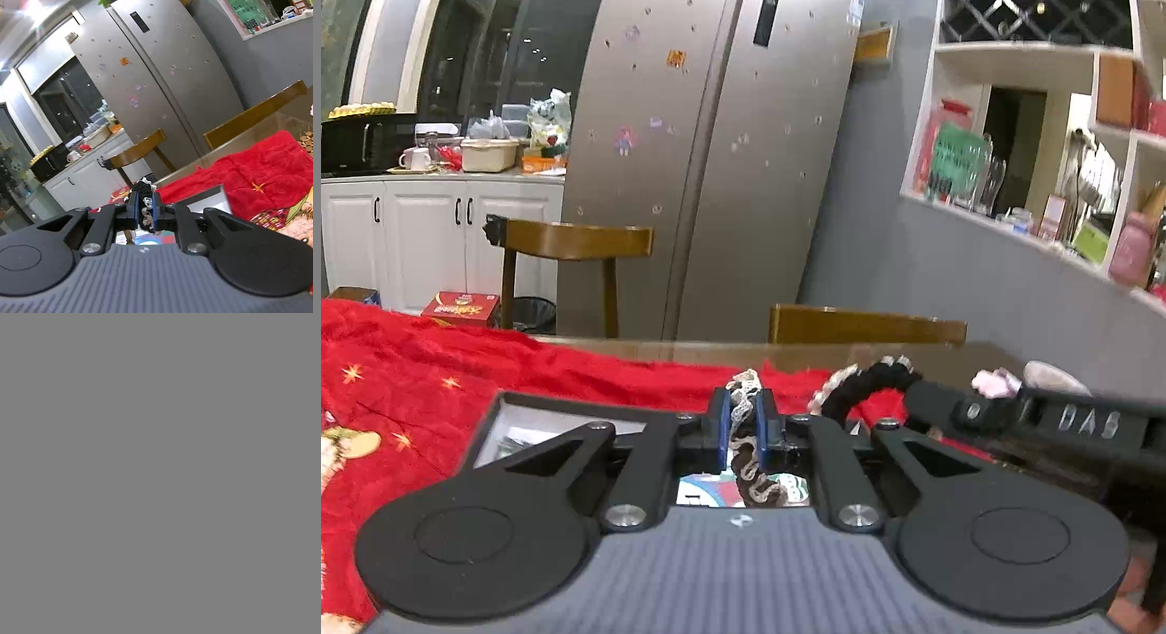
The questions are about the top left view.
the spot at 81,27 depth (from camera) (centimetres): 102.6
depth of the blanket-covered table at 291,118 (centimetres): 40.2
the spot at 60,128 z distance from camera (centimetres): 216.9
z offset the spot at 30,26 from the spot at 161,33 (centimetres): 18.2
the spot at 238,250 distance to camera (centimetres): 5.2
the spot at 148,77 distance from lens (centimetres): 120.8
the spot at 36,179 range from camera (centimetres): 199.6
